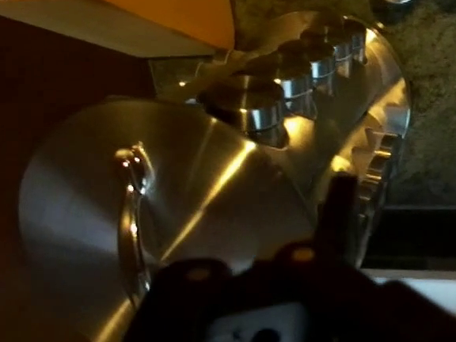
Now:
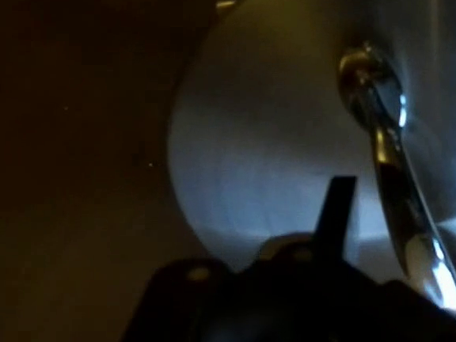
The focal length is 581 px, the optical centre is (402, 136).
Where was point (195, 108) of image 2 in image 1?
[40, 163]
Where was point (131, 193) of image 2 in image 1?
[12, 233]
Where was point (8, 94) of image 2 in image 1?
out of view
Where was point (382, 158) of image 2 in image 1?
[124, 208]
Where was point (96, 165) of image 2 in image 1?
out of view
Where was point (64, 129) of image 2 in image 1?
out of view
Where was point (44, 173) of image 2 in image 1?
out of view
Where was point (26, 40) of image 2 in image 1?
out of view
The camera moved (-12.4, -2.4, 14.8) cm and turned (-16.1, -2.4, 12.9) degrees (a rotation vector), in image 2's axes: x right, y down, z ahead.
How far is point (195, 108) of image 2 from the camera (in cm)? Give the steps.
Match in image 1: (40, 163)
Lens distortion: small
Without the rotation = (40, 163) rotated by (16.1, 2.4, -12.9) degrees = (67, 78)
Shift in x = 67 - 195 = -128 px
Pixels from centre = 67 - 402 = -335 px
Depth = (focal length * move right - pixels from centre * move ahead) / shift = (581 * (-12.4) - (-335) * 14.8) / (-128) = (-7204.4 - (-4958)) / (-128) = -2246.4 / (-128) = 17.6 cm
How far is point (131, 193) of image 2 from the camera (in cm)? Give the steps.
Match in image 1: (12, 233)
Lens distortion: small
Without the rotation = (12, 233) rotated by (16.1, 2.4, -12.9) degrees = (68, 147)
Shift in x = 68 - 131 = -63 px
Pixels from centre = 68 - 402 = -334 px
Depth = (focal length * move right - pixels from centre * move ahead) / shift = (581 * (-12.4) - (-334) * 14.8) / (-63) = (-7204.4 - (-4943.2)) / (-63) = -2261.2 / (-63) = 35.9 cm
